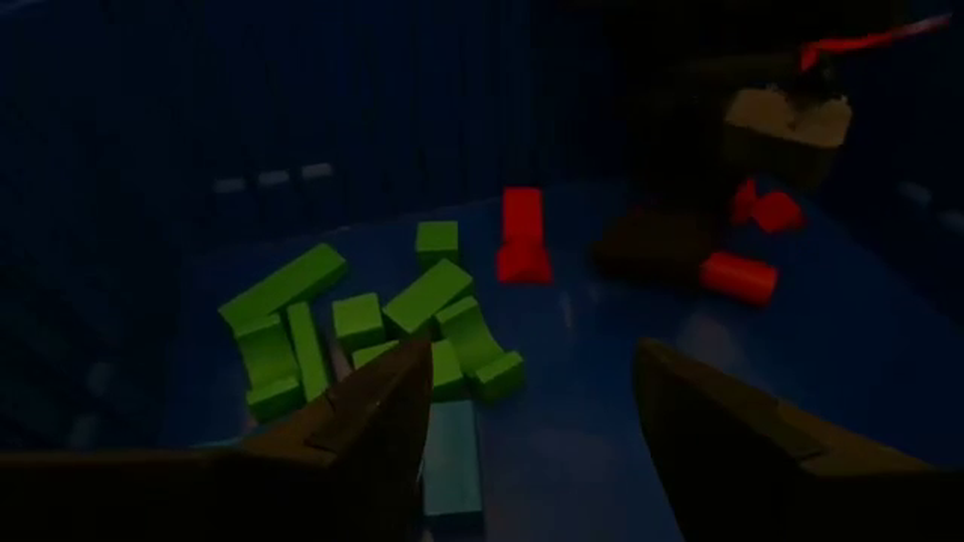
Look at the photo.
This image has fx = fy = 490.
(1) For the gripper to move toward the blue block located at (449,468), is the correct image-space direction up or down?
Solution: Down.
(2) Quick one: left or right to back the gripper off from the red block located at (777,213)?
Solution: Left.
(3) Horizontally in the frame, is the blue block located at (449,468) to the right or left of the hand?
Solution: Left.
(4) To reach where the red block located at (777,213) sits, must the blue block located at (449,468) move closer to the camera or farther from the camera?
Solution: Farther.
